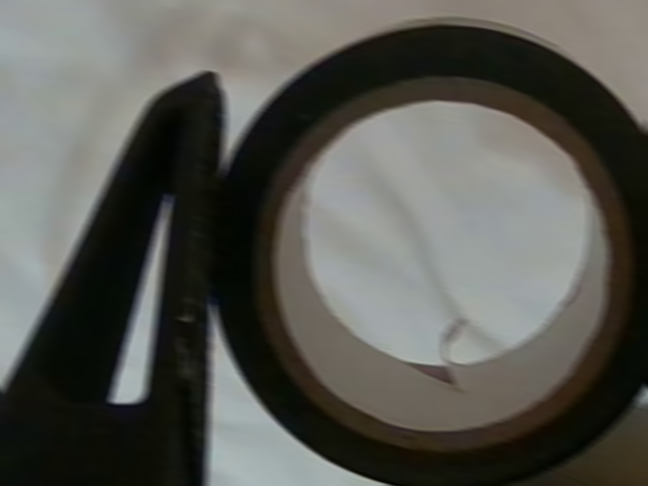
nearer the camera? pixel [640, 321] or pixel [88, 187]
pixel [640, 321]

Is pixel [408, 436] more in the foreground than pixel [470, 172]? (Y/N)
Y

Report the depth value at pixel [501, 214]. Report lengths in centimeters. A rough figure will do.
21 centimetres

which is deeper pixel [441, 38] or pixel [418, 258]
pixel [418, 258]

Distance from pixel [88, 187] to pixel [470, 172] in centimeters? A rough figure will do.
10 centimetres

